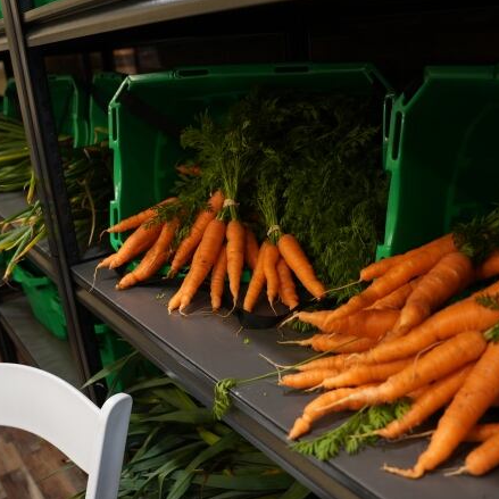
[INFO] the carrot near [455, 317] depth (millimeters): 577
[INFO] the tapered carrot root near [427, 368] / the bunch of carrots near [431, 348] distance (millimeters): 34
